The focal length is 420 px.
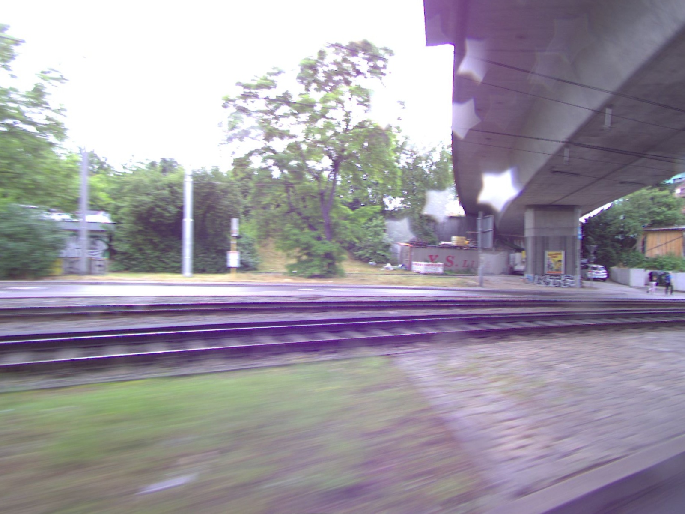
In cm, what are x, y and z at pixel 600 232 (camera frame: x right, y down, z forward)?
(3044, -279, 5147)

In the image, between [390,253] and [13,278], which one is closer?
[13,278]

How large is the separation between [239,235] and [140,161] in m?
11.7

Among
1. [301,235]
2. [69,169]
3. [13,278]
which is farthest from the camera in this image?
[301,235]

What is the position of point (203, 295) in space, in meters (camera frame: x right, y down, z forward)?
(-4.40, 1.18, 13.08)

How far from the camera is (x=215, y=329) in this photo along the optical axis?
7.80m

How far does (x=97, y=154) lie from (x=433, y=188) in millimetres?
50950

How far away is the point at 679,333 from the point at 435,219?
5493 cm

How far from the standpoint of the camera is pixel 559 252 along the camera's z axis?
3561 cm

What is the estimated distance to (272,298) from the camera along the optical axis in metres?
13.1

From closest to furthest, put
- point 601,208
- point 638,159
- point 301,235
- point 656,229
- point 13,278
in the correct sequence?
point 13,278 → point 638,159 → point 301,235 → point 656,229 → point 601,208

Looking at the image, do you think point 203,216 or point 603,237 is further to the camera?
point 603,237

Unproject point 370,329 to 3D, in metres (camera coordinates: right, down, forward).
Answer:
(0.60, 1.50, 9.06)

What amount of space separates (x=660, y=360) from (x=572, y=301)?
10578 millimetres

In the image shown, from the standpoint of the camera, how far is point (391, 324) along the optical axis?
31.7 ft

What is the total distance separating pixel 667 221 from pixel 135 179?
5587 cm

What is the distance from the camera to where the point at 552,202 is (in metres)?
36.0

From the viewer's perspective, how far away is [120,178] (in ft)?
123

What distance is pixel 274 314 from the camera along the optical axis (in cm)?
1027

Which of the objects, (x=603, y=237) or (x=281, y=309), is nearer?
(x=281, y=309)

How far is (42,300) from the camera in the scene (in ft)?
35.9

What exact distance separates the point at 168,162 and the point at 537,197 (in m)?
37.7

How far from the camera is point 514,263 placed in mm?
49453
